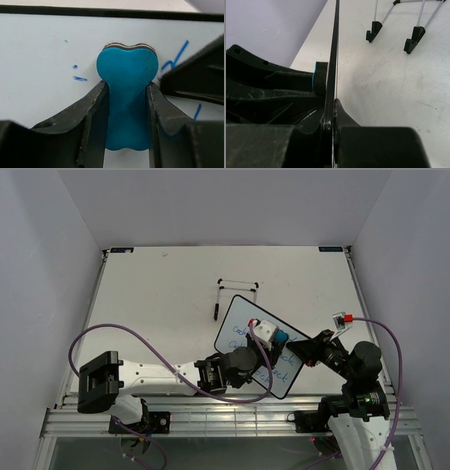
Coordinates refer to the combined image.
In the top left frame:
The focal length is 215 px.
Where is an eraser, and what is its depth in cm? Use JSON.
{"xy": [126, 93], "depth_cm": 13.5}
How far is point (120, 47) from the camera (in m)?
0.135
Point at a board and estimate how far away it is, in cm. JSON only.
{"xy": [25, 55], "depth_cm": 14.8}
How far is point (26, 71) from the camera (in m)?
0.151
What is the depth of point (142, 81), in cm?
13.3
